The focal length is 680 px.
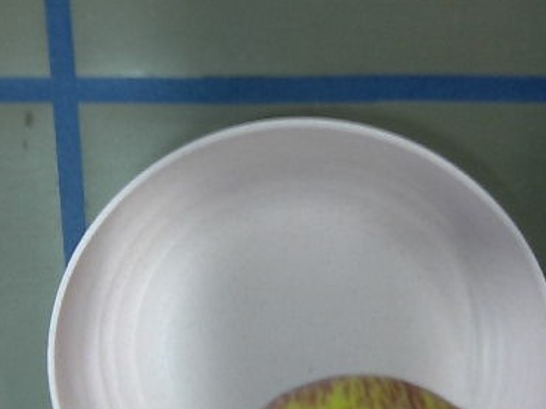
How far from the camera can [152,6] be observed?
270mm

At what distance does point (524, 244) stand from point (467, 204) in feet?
0.084

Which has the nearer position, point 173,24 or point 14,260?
point 173,24

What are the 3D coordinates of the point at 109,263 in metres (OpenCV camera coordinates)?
(-0.063, 0.023, 0.270)

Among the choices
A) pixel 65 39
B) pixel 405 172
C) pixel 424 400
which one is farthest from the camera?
pixel 65 39

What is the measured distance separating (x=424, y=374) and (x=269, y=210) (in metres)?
0.095

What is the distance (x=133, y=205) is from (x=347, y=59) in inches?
3.91

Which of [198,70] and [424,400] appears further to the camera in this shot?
[198,70]

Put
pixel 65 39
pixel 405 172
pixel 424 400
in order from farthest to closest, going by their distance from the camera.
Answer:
1. pixel 65 39
2. pixel 405 172
3. pixel 424 400

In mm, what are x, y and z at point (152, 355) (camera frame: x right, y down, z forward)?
(-50, 63, 288)

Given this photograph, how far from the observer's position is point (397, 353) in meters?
0.281

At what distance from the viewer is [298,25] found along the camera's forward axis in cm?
26.7

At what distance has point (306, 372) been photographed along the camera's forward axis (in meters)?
0.286

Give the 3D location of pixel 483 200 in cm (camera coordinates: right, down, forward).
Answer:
(7.6, -0.2, 24.4)

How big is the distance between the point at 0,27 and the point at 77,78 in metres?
0.035

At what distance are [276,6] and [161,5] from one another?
44mm

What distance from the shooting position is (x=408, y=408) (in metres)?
0.134

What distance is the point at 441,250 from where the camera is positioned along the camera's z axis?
26.8cm

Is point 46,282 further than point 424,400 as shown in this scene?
Yes

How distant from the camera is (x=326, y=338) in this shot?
28.3 centimetres

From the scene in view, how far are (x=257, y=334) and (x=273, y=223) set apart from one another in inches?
1.89

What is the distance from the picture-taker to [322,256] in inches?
10.88

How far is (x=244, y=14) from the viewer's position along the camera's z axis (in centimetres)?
26.8
